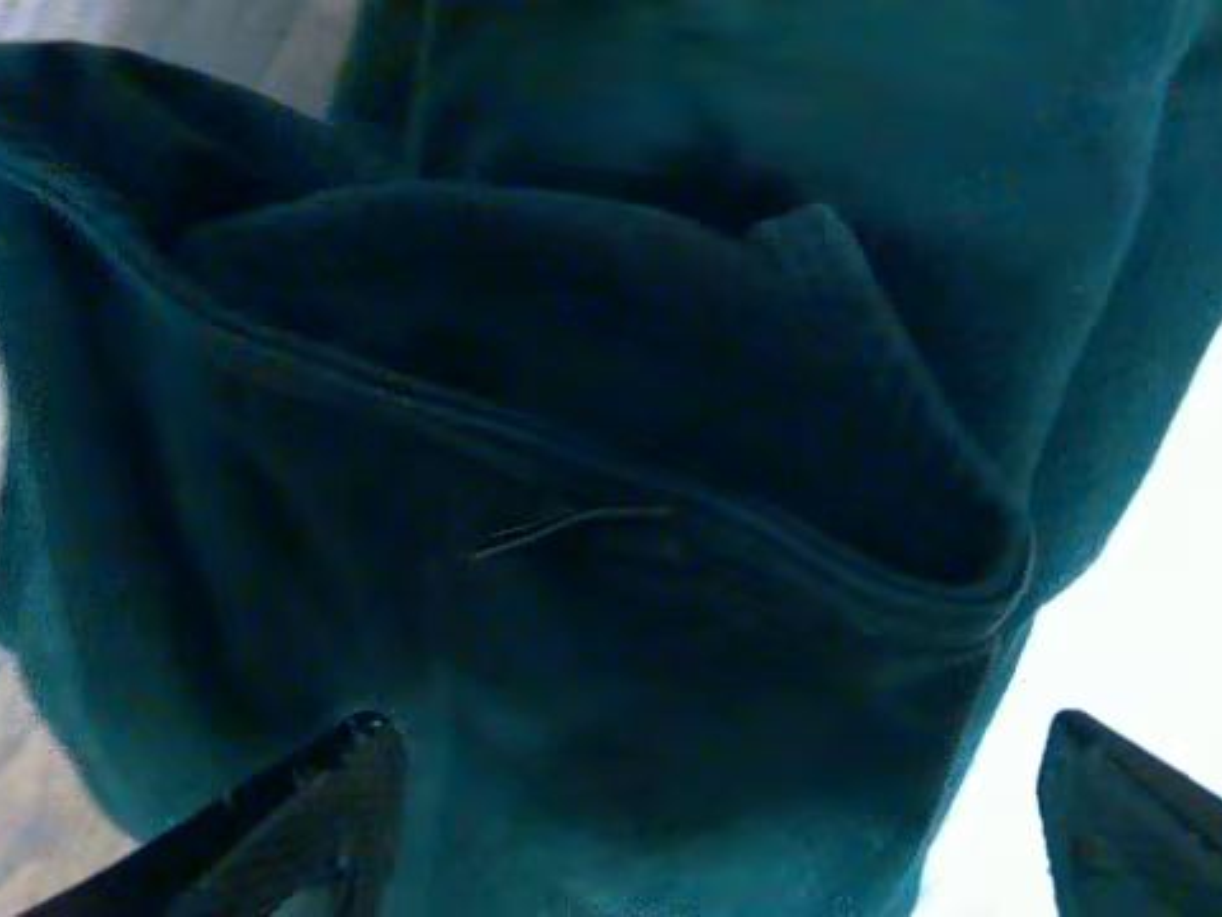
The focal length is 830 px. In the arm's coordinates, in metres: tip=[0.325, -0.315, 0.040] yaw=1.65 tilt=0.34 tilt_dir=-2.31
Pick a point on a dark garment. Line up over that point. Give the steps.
Dark garment: pixel (594, 390)
Going straight down, the gripper lands at: (766, 601)
Error right in the picture: about -0.018 m
Error up in the picture: about 0.040 m
Picture right, in the arm's axes = (cos(yaw), sin(yaw)) = (cos(1.65), sin(1.65)) = (-0.079, 0.997)
Picture up, in the arm's axes = (-sin(yaw), cos(yaw)) = (-0.997, -0.079)
Move = error right * picture right + error up * picture up = -0.018 * (-0.079, 0.997) + 0.040 * (-0.997, -0.079) = (-0.038, -0.021) m
Goal = tip + move = (0.325, -0.315) + (-0.038, -0.021) = (0.287, -0.336) m
Distance to move = sqrt((-0.038)^2 + (-0.021)^2) = 0.043 m
Lined up before moving (within 0.02 m)? 0.043 >= 0.02, so no
